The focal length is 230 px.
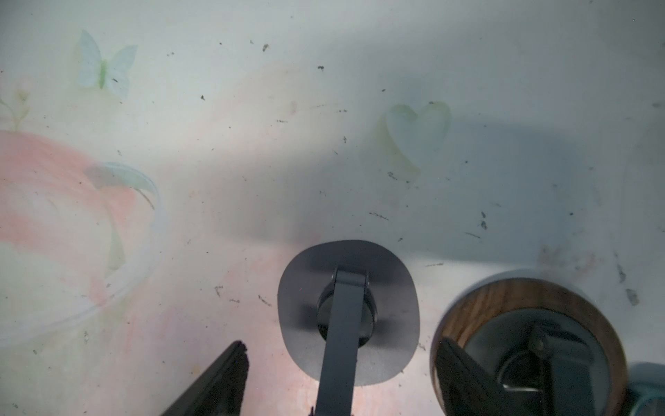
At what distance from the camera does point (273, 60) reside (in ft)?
0.442

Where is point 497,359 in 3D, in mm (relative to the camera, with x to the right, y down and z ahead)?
(82, 68, 120)

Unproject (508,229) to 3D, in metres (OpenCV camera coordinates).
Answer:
(0.091, 0.006, 0.125)

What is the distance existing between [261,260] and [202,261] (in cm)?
4.0

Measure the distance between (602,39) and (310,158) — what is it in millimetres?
155

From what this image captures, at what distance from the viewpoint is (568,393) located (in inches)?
3.80

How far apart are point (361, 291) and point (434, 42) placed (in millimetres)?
128

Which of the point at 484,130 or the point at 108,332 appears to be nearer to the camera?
the point at 484,130

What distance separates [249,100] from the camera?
0.138m

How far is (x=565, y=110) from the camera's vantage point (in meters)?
0.118

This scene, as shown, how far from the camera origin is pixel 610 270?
0.396 feet

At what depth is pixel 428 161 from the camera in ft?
0.420

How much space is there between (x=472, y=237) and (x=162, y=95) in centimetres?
19.9

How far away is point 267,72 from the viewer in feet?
0.445

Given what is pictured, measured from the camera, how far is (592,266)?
122 mm

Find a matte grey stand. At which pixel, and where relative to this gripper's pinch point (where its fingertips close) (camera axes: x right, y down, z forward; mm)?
(306, 284), offset (-18, -12, 47)

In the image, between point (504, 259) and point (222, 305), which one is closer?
point (504, 259)

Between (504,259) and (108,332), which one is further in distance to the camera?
(108,332)
